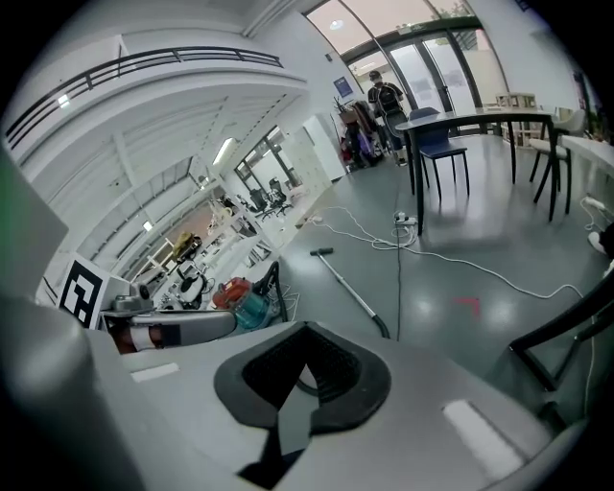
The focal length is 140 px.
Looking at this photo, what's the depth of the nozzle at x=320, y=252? About 1404 mm from the camera.
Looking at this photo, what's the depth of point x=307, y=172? About 3865 mm from the camera.
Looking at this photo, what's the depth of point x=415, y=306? About 631 mm from the camera.
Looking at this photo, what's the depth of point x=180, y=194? About 4000 mm from the camera.
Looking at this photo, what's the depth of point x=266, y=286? About 1076 mm from the camera.
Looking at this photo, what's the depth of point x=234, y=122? About 2631 mm from the camera.
